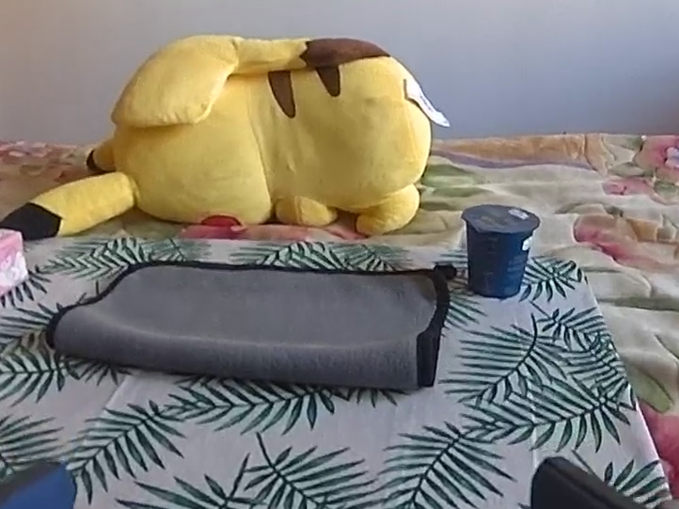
**Is the dark blue cup's center x pixel coordinate greater than the yellow plush toy's?
a. no
b. yes**
b. yes

**If this photo were turned upside down, would the yellow plush toy show up to the left or right of the dark blue cup?
a. right
b. left**
a. right

